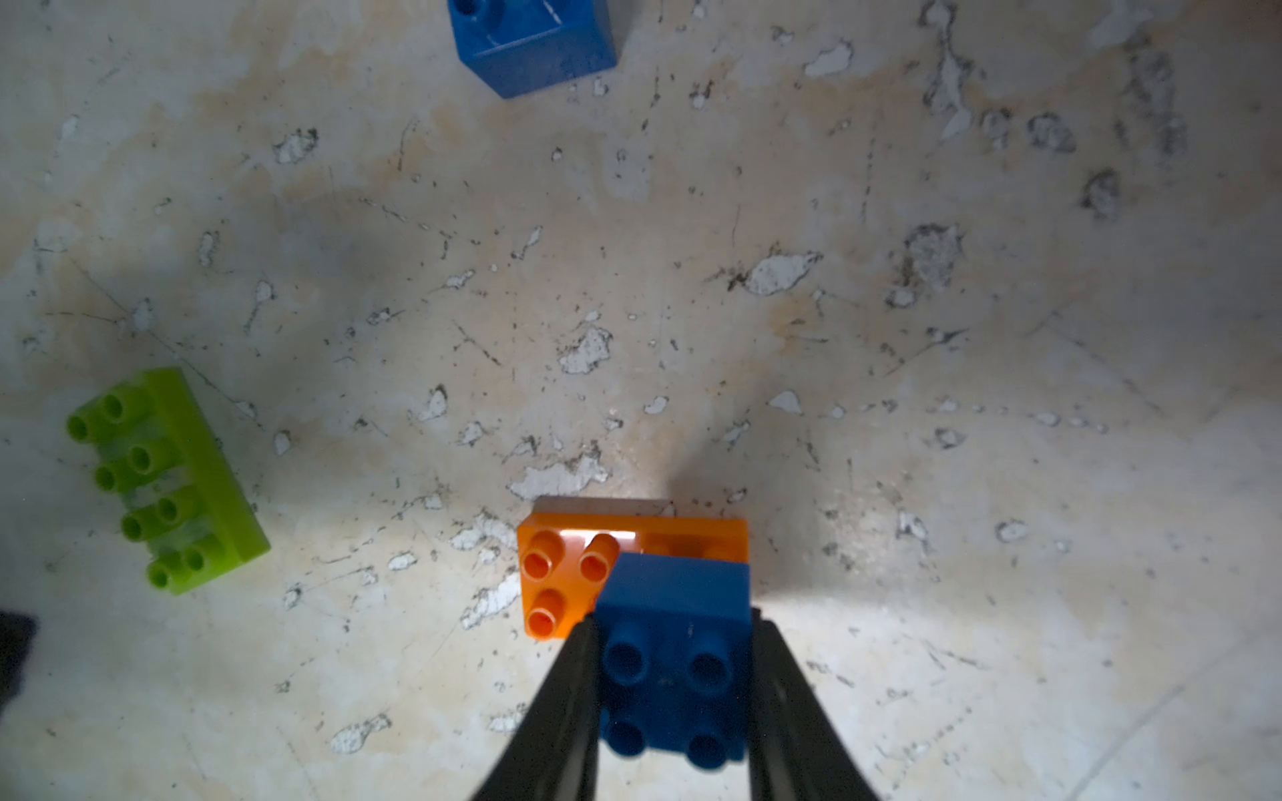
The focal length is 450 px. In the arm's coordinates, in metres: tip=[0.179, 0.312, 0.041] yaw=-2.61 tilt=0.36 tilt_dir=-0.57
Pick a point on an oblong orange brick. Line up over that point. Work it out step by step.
Oblong orange brick: pixel (555, 576)
Spot straight below the gripper: (661, 647)
Error right in the image: about -0.032 m
Error up in the image: about 0.001 m
Image right, in the arm's axes = (cos(yaw), sin(yaw)) = (cos(-2.61), sin(-2.61)) = (-0.862, -0.507)
Image up, in the arm's axes = (-sin(yaw), cos(yaw)) = (0.507, -0.862)
Move = error right * image right + error up * image up = -0.032 * (-0.862, -0.507) + 0.001 * (0.507, -0.862) = (0.028, 0.015) m
Target = tip + move = (0.179, 0.312) + (0.028, 0.015) = (0.207, 0.327) m
Distance to move = sqrt(0.028^2 + 0.015^2) = 0.032 m
Lined up before the move (within 0.02 m)? 0.032 >= 0.02, so no
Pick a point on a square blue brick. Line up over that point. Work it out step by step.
Square blue brick: pixel (676, 666)
Spot straight below the gripper: (661, 647)
Error right in the image: about 0.005 m
Error up in the image: about 0.005 m (as if seen from straight overhead; perspective puts the point's pixel below the landing spot)
Image right, in the arm's axes = (cos(yaw), sin(yaw)) = (cos(-2.61), sin(-2.61)) = (-0.862, -0.507)
Image up, in the arm's axes = (-sin(yaw), cos(yaw)) = (0.507, -0.862)
Move = error right * image right + error up * image up = 0.005 * (-0.862, -0.507) + 0.005 * (0.507, -0.862) = (-0.002, -0.007) m
Target = tip + move = (0.179, 0.312) + (-0.002, -0.007) = (0.177, 0.305) m
Distance to move = sqrt((-0.002)^2 + (-0.007)^2) = 0.007 m
Lined up before the move (within 0.02 m)? 0.007 < 0.02, so yes
